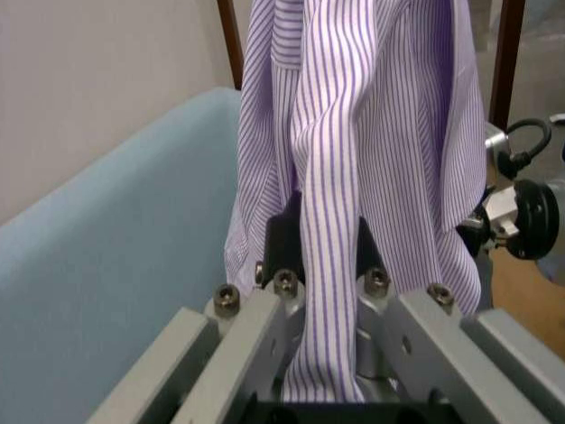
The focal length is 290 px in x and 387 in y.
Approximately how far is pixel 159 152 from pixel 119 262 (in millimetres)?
197

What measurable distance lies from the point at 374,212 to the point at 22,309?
50.2 centimetres

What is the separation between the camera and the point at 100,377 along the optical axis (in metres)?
0.517

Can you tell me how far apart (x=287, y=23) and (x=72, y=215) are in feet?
1.620

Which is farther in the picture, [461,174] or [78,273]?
[78,273]

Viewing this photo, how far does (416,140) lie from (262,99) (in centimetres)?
8.7

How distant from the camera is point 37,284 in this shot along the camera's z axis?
16.87 inches

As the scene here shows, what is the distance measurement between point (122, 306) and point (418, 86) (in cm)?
57.8

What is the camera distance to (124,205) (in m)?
0.554

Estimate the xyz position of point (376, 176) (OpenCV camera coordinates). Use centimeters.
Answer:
(5.4, -1.5, 16.6)

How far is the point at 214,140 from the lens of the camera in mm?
778

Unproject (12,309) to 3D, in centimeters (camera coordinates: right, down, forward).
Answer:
(-37.8, 10.3, 40.3)

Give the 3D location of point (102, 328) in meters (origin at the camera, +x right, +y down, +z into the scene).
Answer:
(-0.324, 0.158, 0.518)

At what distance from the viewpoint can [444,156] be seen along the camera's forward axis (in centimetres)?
16.5

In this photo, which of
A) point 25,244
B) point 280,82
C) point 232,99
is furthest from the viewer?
point 232,99

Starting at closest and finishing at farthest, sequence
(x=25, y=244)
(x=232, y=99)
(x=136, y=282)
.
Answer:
(x=25, y=244) < (x=136, y=282) < (x=232, y=99)

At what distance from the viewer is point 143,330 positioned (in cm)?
59.5

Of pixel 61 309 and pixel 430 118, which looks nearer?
pixel 430 118

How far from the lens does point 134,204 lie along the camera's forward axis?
575 mm

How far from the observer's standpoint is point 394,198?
0.554 feet

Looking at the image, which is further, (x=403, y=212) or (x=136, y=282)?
(x=136, y=282)

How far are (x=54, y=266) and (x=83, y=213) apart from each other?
0.078 m

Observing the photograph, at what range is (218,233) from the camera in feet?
2.614
